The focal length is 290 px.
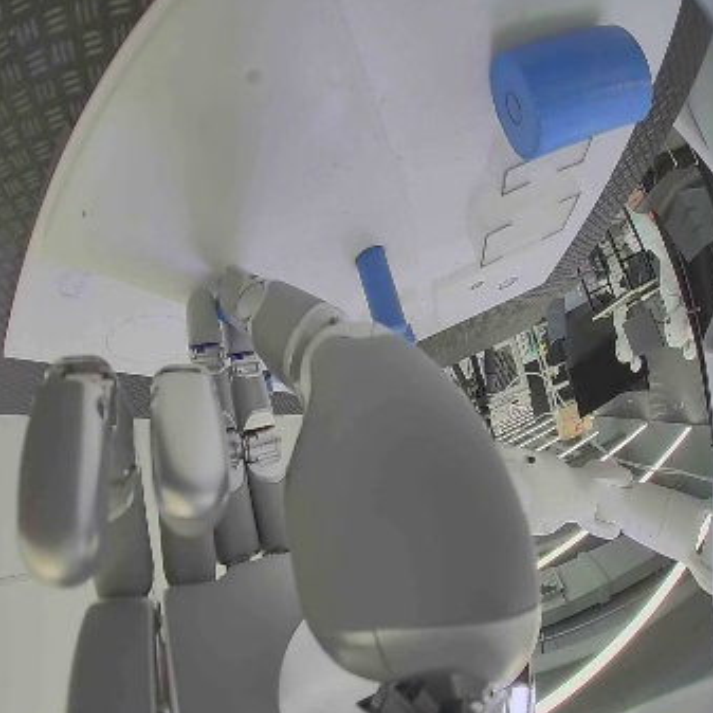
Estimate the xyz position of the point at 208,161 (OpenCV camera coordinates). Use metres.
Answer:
(-0.048, -0.054, 0.080)

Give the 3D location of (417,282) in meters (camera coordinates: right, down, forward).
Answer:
(0.048, -0.046, 0.219)

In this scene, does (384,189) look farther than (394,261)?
No

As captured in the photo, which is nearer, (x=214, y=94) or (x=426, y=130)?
(x=214, y=94)

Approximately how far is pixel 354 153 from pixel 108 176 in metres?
0.089

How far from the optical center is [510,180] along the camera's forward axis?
0.127m

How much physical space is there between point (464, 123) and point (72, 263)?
171mm

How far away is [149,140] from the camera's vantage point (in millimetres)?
63

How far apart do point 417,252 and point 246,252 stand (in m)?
0.109

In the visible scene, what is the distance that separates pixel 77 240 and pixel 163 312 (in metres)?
0.067

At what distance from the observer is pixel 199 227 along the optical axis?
0.101 meters

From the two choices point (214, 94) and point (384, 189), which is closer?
point (214, 94)

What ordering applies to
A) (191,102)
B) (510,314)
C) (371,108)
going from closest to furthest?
(191,102) → (371,108) → (510,314)

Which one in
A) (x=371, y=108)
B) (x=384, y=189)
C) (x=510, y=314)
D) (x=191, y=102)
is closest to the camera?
(x=191, y=102)

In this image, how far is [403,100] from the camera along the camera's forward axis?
0.089 meters

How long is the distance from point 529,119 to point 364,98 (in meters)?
0.057

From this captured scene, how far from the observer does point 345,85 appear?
3.09 inches

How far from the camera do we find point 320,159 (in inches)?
3.95

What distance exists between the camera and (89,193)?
62mm

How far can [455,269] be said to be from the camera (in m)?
0.220

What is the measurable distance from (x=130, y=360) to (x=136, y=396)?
81 millimetres

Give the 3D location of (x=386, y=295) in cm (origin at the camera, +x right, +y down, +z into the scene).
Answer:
(1.5, -2.4, 14.1)

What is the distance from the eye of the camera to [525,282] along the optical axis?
314mm
